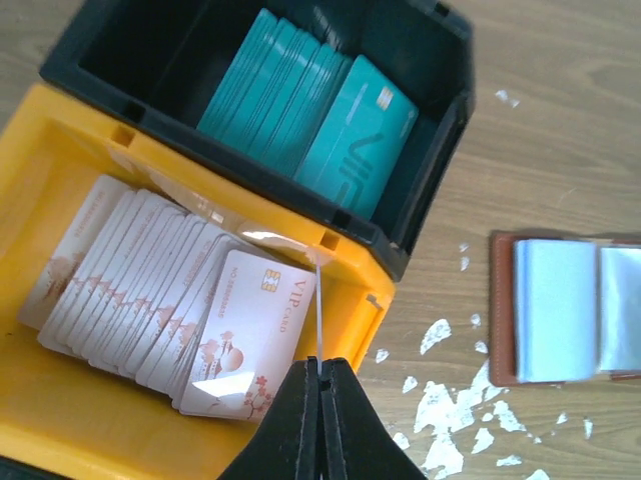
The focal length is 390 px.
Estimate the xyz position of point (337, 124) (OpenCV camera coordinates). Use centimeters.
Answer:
(1.0, -6.8, 22.2)

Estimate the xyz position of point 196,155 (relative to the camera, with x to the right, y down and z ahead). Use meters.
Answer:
(-0.047, -0.034, 0.152)

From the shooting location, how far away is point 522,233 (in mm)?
277

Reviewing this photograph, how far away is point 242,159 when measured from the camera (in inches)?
6.13

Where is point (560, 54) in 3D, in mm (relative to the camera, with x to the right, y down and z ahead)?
(182, -143, 293)

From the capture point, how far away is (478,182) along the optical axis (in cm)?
27.0

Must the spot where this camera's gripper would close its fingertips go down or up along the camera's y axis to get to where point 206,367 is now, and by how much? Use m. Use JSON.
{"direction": "down", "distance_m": 0.030}

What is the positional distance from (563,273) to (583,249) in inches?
0.96

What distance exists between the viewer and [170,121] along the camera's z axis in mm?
151

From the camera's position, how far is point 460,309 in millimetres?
262

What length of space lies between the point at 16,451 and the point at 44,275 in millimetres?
94

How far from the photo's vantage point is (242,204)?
0.514 ft

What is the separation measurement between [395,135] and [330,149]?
0.145ft

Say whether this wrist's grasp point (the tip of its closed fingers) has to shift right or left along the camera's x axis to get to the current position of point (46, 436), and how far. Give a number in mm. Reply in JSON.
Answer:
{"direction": "left", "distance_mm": 98}

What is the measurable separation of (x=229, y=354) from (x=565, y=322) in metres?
0.22

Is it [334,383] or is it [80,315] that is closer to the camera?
[334,383]

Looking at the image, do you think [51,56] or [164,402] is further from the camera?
[164,402]

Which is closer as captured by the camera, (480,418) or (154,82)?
(154,82)

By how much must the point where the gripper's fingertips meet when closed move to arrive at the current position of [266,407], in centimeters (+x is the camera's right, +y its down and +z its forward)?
(-2.9, 5.4, 11.6)

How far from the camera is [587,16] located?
301 millimetres

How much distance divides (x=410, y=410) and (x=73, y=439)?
0.611 feet

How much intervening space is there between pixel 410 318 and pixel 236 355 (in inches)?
4.42

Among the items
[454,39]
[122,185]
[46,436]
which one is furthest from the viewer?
[122,185]

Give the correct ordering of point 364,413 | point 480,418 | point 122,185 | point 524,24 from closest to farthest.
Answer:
point 364,413, point 122,185, point 480,418, point 524,24

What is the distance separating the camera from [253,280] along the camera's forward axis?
212 millimetres

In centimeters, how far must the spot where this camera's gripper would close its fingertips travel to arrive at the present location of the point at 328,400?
2.0

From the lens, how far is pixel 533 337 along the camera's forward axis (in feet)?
0.85
